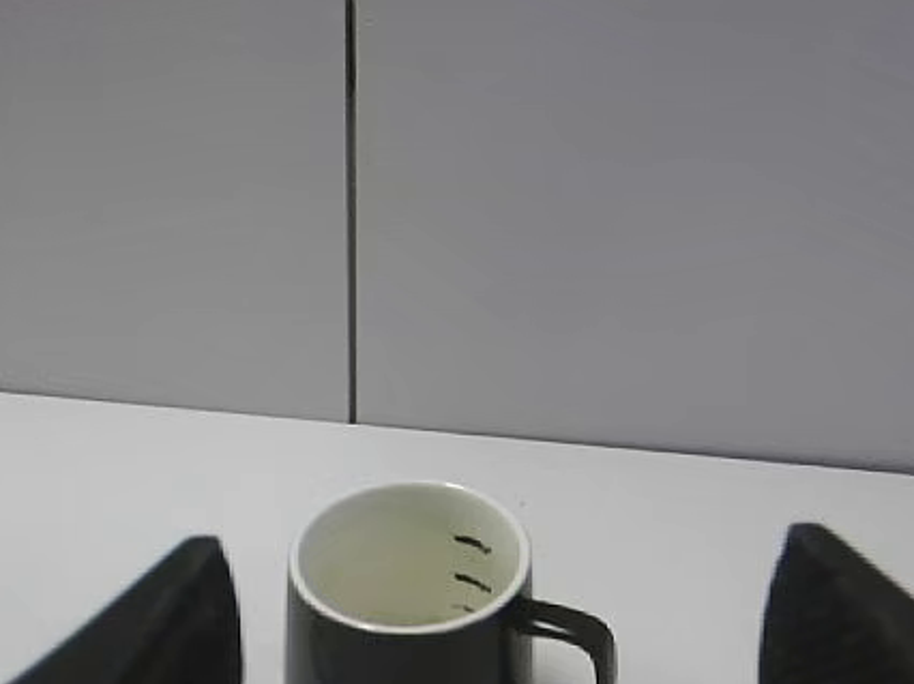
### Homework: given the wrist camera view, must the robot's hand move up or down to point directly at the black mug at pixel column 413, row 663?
down

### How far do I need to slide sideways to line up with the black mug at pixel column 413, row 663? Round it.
left: 3 centimeters

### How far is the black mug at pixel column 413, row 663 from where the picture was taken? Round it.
32 centimeters

